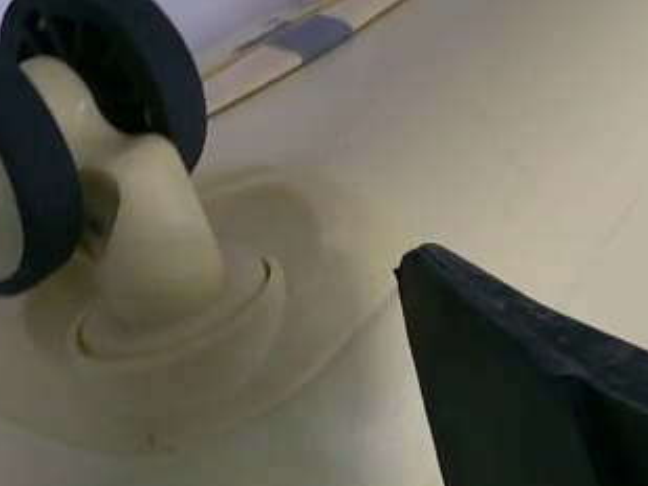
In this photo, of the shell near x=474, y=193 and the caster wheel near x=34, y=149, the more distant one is the shell.
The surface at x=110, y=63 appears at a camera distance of 15.6 centimeters.
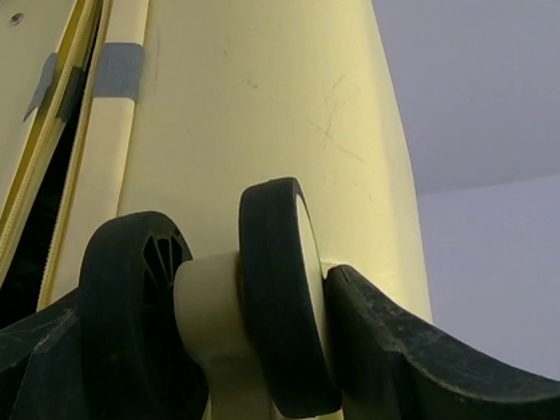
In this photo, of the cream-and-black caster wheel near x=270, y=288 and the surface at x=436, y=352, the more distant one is the cream-and-black caster wheel near x=270, y=288.
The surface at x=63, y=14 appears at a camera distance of 27.5 centimeters.
